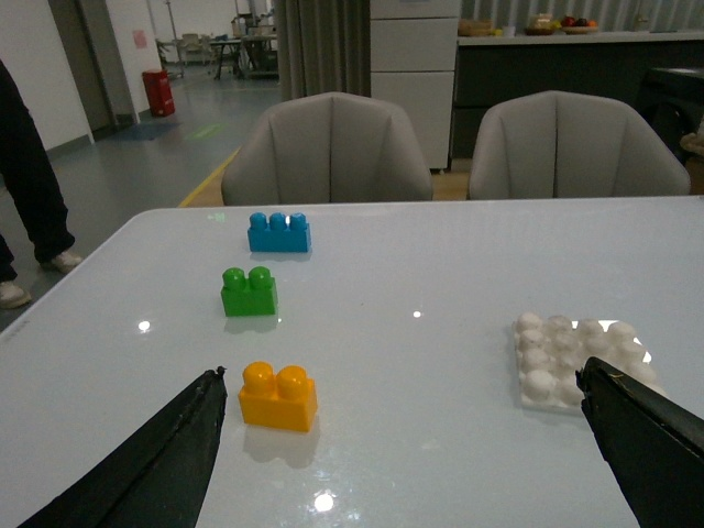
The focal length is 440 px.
Prompt: How far across, left or right, is the small plastic yellow block at (282,400) from the jaws? Tell me briefly.
Response: I'd say 70 mm to the left.

Prompt: Give me the depth of the small plastic yellow block at (282,400). Tell me briefly.
Response: Close to 384 mm.

Prompt: To line the tool tip up with the small plastic yellow block at (282,400), do you move up or down in the image? Tell me briefly.
Response: The answer is down.

